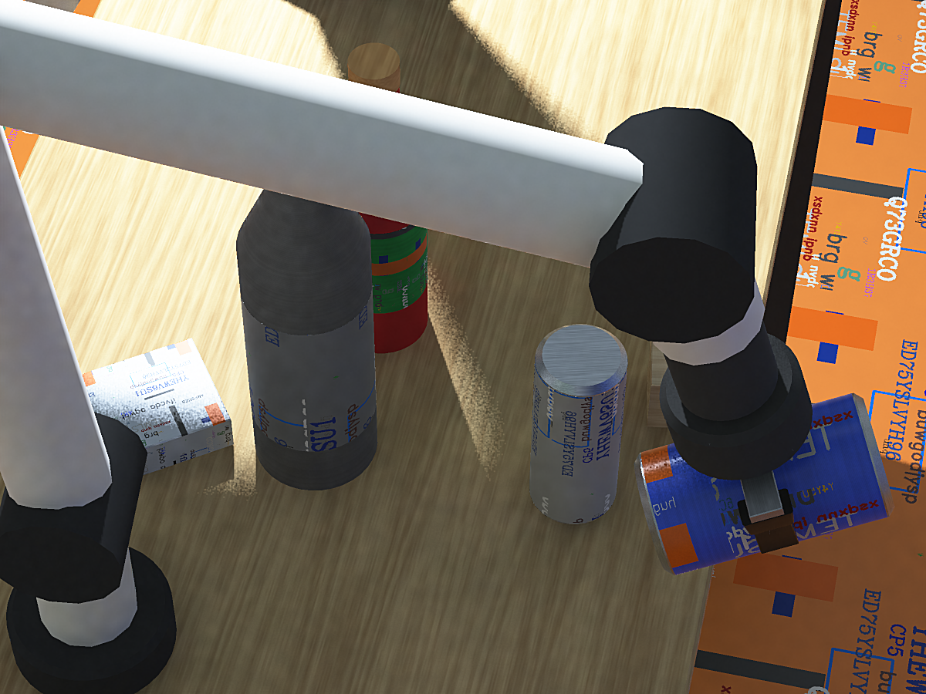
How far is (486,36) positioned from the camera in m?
1.818

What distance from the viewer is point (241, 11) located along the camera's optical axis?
1833 mm

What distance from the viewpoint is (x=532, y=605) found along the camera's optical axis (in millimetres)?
1517

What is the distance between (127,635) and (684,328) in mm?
456

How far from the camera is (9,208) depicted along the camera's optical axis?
119.5 centimetres

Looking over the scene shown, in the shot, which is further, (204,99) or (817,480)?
(817,480)

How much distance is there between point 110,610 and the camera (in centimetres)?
143.9

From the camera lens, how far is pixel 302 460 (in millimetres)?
1546

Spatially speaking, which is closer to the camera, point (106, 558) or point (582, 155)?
point (582, 155)

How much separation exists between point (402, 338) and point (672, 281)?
1.699ft

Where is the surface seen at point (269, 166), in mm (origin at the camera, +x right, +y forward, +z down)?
(-84, 1123, -79)

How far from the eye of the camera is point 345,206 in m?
1.139

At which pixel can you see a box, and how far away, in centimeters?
[163,403], 157.7 centimeters

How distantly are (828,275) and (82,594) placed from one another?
126.9 cm

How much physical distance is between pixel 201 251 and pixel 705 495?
1.673ft

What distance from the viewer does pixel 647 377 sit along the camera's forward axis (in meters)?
1.619

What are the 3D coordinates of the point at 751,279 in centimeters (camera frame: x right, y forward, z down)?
(12.7, 113.1, -3.0)

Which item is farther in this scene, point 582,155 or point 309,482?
point 309,482
